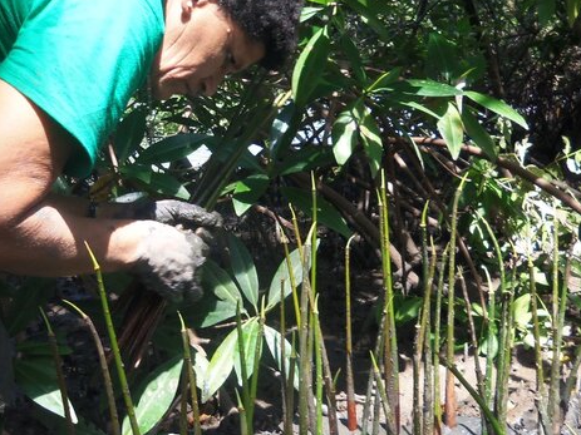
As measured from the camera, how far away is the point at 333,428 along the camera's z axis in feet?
4.28

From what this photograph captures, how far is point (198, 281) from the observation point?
1473 millimetres

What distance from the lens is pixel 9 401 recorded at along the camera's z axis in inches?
51.1

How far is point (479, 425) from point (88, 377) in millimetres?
980

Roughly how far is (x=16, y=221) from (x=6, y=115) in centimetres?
14

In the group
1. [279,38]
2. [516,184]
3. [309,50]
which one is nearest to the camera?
[279,38]

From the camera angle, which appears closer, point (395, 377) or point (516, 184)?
point (395, 377)

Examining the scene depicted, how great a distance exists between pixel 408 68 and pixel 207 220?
3.47 ft

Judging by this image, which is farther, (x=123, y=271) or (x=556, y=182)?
(x=556, y=182)

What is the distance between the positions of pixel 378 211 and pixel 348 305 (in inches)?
46.3

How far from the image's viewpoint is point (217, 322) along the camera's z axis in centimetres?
170

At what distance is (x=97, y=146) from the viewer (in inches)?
43.1

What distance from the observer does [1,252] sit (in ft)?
3.66

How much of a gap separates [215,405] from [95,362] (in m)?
0.33

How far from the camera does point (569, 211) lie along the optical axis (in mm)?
2268

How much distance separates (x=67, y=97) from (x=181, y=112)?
1485 millimetres

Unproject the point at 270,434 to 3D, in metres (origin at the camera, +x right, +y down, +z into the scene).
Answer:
(-0.05, 0.51, 1.95)

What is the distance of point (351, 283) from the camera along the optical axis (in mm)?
2685

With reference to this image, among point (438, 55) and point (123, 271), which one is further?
point (438, 55)

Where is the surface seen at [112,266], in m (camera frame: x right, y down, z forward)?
(-0.28, 0.08, 1.32)

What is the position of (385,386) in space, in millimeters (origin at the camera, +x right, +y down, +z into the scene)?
(164, 293, 1459)

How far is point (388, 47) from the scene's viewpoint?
2.50 m

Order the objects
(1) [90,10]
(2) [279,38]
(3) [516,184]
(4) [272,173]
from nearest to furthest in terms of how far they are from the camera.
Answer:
(1) [90,10] < (2) [279,38] < (4) [272,173] < (3) [516,184]
